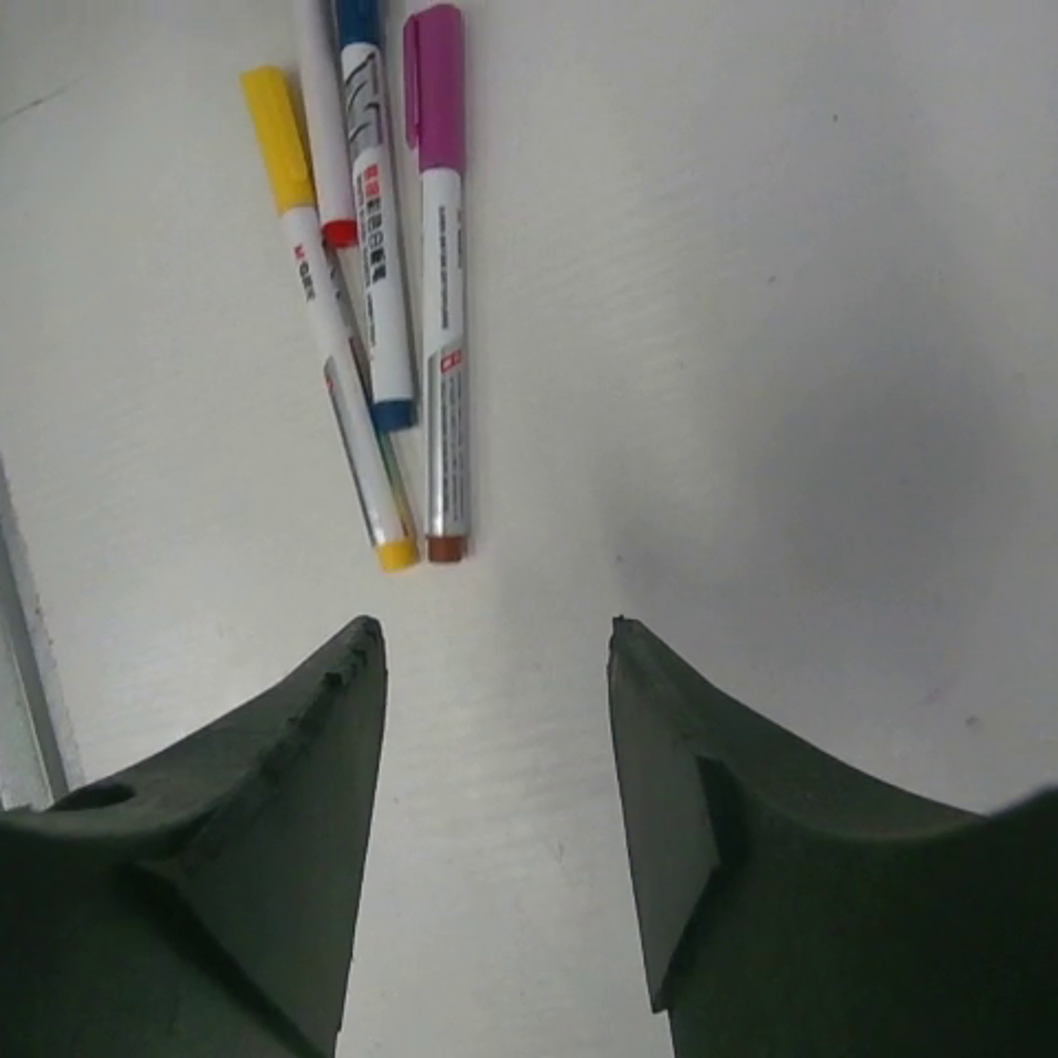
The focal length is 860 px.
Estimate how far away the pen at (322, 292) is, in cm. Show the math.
True span ≈ 13.7 cm
Endpoints: (258, 69), (402, 566)
Span in the image = sqrt((402 - 258)^2 + (566 - 69)^2) = 517 px
Depth = focal length * true span / span in the image = 860 * 13.7 / 517 = 22.8 cm
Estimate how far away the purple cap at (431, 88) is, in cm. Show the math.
True span ≈ 1.5 cm
Endpoints: (407, 89), (465, 87)
Span in the image = sqrt((465 - 407)^2 + (89 - 87)^2) = 58 px
Depth = focal length * true span / span in the image = 860 * 1.5 / 58 = 22.2 cm
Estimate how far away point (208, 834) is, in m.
0.060
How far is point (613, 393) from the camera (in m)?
0.213
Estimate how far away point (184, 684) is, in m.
0.256
